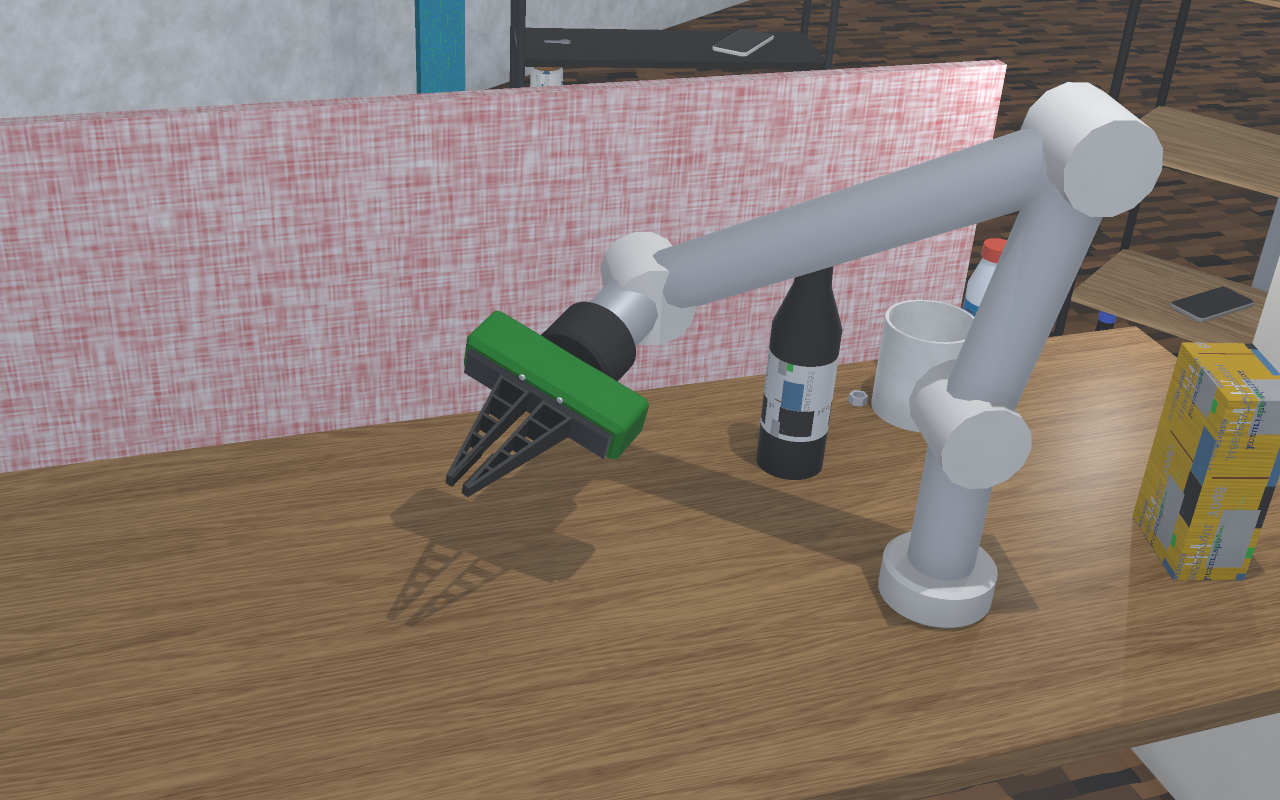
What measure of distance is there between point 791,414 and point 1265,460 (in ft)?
1.237

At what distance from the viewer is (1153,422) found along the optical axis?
140.1cm

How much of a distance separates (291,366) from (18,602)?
602mm

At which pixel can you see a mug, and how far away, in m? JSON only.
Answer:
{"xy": [914, 353], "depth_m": 1.323}

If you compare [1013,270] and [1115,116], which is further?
[1013,270]

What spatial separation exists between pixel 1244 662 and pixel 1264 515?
12.7cm

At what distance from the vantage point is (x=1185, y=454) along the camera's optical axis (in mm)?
1164

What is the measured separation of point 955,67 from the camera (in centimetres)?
174.3

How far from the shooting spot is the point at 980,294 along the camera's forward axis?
1.397m

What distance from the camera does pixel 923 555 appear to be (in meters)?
1.108

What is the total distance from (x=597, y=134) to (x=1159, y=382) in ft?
2.161

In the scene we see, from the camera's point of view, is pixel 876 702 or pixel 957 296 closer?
pixel 876 702

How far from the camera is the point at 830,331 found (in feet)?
3.977

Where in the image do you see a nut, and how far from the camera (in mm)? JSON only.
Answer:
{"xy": [858, 398], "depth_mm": 1391}

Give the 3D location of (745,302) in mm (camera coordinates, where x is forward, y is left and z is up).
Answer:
(1813, -132, 122)

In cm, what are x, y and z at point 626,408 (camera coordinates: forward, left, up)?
(107.3, 1.0, -0.6)

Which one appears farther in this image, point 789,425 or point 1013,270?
point 789,425

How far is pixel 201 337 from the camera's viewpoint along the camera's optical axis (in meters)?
1.592

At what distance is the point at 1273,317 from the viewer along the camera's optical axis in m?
1.633
